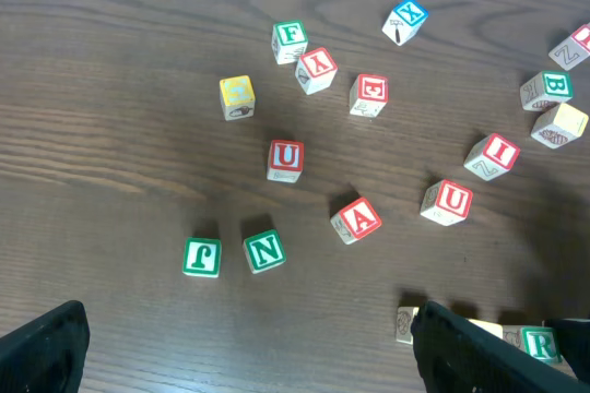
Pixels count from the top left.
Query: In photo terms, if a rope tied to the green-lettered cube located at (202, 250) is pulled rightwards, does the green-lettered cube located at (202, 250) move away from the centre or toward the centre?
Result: toward the centre
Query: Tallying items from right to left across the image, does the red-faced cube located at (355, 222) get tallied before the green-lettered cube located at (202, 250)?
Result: yes
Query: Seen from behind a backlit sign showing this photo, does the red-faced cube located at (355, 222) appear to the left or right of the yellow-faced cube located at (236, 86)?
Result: left
